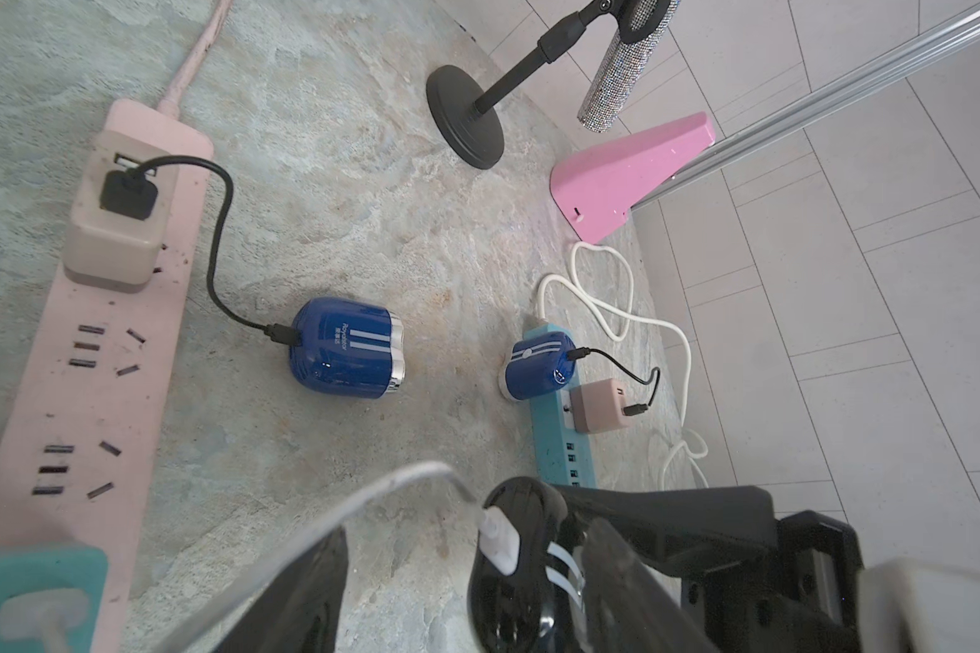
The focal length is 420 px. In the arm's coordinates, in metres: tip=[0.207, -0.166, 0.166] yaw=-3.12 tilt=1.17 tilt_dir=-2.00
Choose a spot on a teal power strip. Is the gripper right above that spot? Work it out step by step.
Teal power strip: pixel (560, 445)
Where the gripper would land: (215, 541)
Offset right in the image ≈ 0.268 m
Offset up in the image ≈ 0.073 m
Image right, in the arm's axes = (cos(yaw), sin(yaw)) = (cos(-3.12), sin(-3.12)) = (-1.000, -0.022)
Image up, in the arm's axes = (-sin(yaw), cos(yaw)) = (0.022, -1.000)
Move = offset right × image right + offset up × image up = 0.268 × (-1.000, -0.022) + 0.073 × (0.022, -1.000) = (-0.266, -0.079) m
Target = tip + move = (0.207, -0.166) + (-0.266, -0.079) = (-0.059, -0.245) m
Length of the move = √((-0.266)² + (-0.079)²) = 0.277 m
Lined up (within 0.02 m)? 0.277 ≥ 0.02, so no
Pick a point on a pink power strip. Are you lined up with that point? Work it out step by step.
Pink power strip: pixel (72, 469)
Where the gripper would land: (215, 541)
Offset right in the image ≈ -0.061 m
Offset up in the image ≈ 0.022 m
Image right, in the arm's axes = (cos(yaw), sin(yaw)) = (cos(-3.12), sin(-3.12)) = (-1.000, -0.022)
Image up, in the arm's axes = (-sin(yaw), cos(yaw)) = (0.022, -1.000)
Move = offset right × image right + offset up × image up = -0.061 × (-1.000, -0.022) + 0.022 × (0.022, -1.000) = (0.061, -0.021) m
Target = tip + move = (0.207, -0.166) + (0.061, -0.021) = (0.268, -0.187) m
Length of the move = √(0.061² + (-0.021)²) = 0.065 m
Lined up (within 0.02 m)? 0.065 ≥ 0.02, so no
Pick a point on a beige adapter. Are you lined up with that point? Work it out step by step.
Beige adapter: pixel (110, 255)
Where the gripper would land: (215, 541)
Offset right in the image ≈ -0.076 m
Offset up in the image ≈ 0.085 m
Image right, in the arm's axes = (cos(yaw), sin(yaw)) = (cos(-3.12), sin(-3.12)) = (-1.000, -0.022)
Image up, in the arm's axes = (-sin(yaw), cos(yaw)) = (0.022, -1.000)
Move = offset right × image right + offset up × image up = -0.076 × (-1.000, -0.022) + 0.085 × (0.022, -1.000) = (0.078, -0.083) m
Target = tip + move = (0.207, -0.166) + (0.078, -0.083) = (0.285, -0.249) m
Length of the move = √(0.078² + (-0.083)²) = 0.114 m
Lined up (within 0.02 m)? 0.114 ≥ 0.02, so no
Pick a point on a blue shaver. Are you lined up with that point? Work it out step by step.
Blue shaver: pixel (539, 370)
Where the gripper would land: (215, 541)
Offset right in the image ≈ 0.212 m
Offset up in the image ≈ 0.120 m
Image right, in the arm's axes = (cos(yaw), sin(yaw)) = (cos(-3.12), sin(-3.12)) = (-1.000, -0.022)
Image up, in the arm's axes = (-sin(yaw), cos(yaw)) = (0.022, -1.000)
Move = offset right × image right + offset up × image up = 0.212 × (-1.000, -0.022) + 0.120 × (0.022, -1.000) = (-0.209, -0.125) m
Target = tip + move = (0.207, -0.166) + (-0.209, -0.125) = (-0.002, -0.291) m
Length of the move = √((-0.209)² + (-0.125)²) = 0.244 m
Lined up (within 0.02 m)? 0.244 ≥ 0.02, so no
